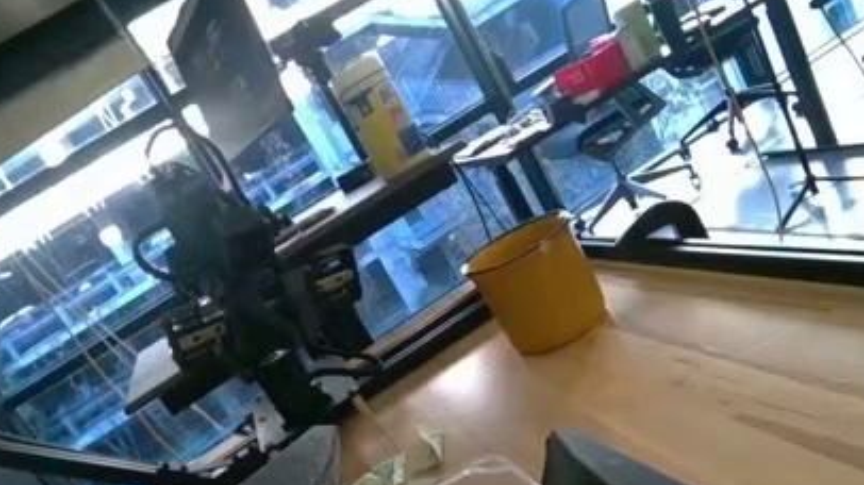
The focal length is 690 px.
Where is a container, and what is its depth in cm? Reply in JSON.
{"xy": [530, 273], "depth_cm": 60.3}
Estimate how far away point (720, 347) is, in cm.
48.2
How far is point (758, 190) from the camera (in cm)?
276.6
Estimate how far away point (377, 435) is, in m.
0.657
